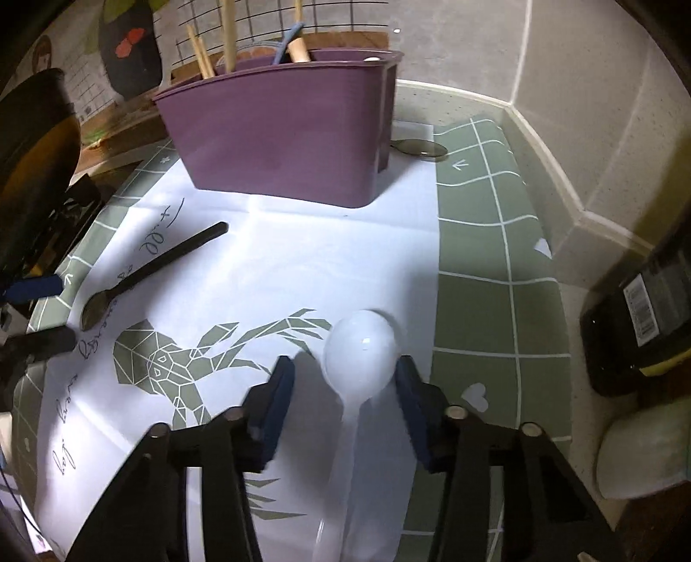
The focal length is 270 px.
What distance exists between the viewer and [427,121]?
0.833ft

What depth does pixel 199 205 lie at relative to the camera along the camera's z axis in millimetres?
202

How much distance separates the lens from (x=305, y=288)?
0.153 metres

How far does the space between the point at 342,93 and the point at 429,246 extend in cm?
10.9

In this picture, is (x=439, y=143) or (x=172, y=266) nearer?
(x=172, y=266)

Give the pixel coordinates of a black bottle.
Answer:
(638, 311)

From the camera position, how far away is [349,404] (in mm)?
119

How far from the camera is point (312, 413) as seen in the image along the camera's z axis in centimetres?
11.7

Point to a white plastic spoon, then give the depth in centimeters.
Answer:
(360, 352), 12.7 centimeters

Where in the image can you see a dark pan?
[34, 143]

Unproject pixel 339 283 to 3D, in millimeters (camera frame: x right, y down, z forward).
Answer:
(-3, -6, 154)

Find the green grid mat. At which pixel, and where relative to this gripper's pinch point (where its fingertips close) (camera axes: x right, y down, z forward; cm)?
[475,259], offset (8.3, -5.9, 2.7)

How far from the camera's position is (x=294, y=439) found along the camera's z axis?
110 mm

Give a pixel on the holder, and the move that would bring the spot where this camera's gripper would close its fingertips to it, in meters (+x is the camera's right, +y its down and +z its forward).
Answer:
[281,129], offset (-0.042, -0.142, 0.015)

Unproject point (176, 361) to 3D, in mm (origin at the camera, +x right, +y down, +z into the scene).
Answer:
(-100, 40, 132)

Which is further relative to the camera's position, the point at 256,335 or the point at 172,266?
the point at 172,266

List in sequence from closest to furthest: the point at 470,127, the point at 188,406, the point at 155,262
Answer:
the point at 188,406
the point at 155,262
the point at 470,127

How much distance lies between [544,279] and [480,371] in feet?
0.243

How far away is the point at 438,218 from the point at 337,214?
2.86 inches

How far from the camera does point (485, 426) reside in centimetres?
6.7

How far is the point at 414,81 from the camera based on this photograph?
0.224m

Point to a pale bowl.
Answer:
(638, 453)

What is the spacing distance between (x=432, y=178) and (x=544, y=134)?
11.9 cm
